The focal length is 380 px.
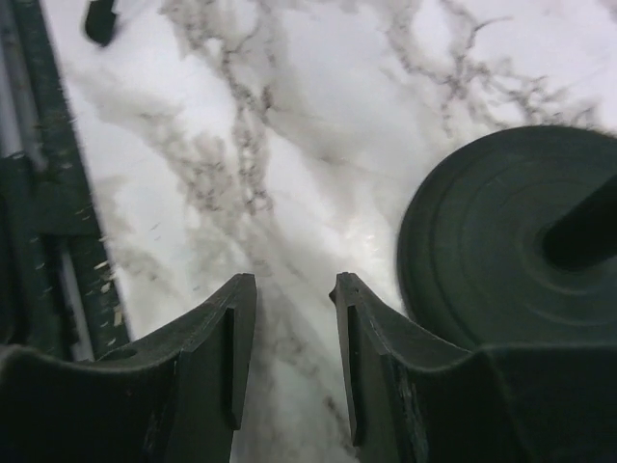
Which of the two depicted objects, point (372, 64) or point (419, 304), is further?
point (372, 64)

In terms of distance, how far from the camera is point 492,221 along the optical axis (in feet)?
0.448

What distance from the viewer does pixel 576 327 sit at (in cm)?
12.1

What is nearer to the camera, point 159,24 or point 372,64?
point 372,64

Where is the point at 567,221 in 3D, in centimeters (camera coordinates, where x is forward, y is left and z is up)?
(11.3, -7.8, 0.4)

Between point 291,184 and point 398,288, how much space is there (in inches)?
2.61

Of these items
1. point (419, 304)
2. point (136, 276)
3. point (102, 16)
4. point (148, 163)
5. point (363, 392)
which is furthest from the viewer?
point (102, 16)

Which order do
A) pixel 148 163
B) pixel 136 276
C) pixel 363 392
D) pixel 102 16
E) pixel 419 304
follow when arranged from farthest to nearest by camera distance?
pixel 102 16 → pixel 148 163 → pixel 136 276 → pixel 419 304 → pixel 363 392

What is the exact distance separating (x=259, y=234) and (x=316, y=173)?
0.038 meters

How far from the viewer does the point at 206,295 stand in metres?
0.162

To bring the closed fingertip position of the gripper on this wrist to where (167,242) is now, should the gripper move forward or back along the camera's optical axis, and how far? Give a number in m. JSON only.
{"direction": "forward", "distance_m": 0.025}

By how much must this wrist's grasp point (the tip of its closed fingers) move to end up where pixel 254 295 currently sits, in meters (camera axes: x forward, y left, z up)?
(0.001, 0.016, -0.005)

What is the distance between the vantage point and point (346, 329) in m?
0.119

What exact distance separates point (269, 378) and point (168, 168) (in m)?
0.112

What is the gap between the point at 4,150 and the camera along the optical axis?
0.692 ft

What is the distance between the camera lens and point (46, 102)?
22.2 centimetres

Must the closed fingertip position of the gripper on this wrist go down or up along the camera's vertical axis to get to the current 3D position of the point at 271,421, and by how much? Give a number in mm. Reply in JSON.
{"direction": "down", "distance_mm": 51}

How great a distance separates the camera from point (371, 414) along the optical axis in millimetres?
76

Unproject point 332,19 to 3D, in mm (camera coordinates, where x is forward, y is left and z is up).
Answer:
(204, -11, 116)

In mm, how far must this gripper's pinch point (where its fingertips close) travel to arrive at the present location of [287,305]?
12

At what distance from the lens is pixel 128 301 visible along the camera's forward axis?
16.7 cm

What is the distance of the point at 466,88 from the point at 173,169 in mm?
146

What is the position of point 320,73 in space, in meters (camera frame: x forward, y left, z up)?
(0.193, -0.005, 0.082)

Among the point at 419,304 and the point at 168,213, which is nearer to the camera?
the point at 419,304

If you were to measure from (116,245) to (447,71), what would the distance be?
178mm

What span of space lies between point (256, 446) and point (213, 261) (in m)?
0.075

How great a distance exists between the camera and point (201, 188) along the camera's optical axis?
0.593 ft
